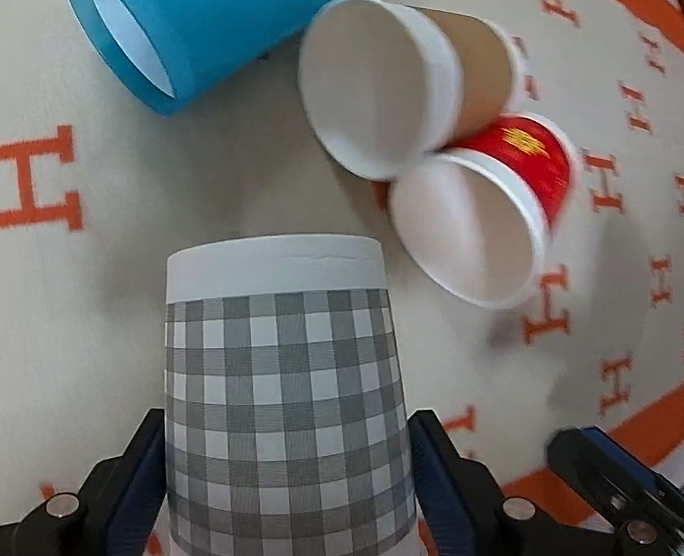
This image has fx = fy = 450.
Operator: How much farther from the viewer is the point at (589, 33) than the point at (306, 303)? A rough figure will do. Tell me briefly.
Robot: The gap is 20 cm.
Operator: How much farther from the viewer is the point at (526, 3) than the point at (238, 274)? A rough figure will do. Tell me briefly.
Robot: The gap is 17 cm.
Operator: How much farther from the viewer is the point at (643, 107) than the point at (347, 318)? A rough figure will do. Tell me briefly.
Robot: The gap is 23 cm.
Operator: Can you tell how far the point at (609, 546) is from the camera? A rough figure will do. Tell me briefly.
Robot: I'd estimate 7 cm.
Operator: How far from the point at (238, 274) is the point at (643, 107)? A rough figure will do. Tell me briefly.
Robot: My estimate is 42 cm.
Operator: Using depth, how far is the point at (589, 33) from the point at (347, 318)? A rough figure will do. Tell me briefly.
Robot: Straight line: 36 cm.
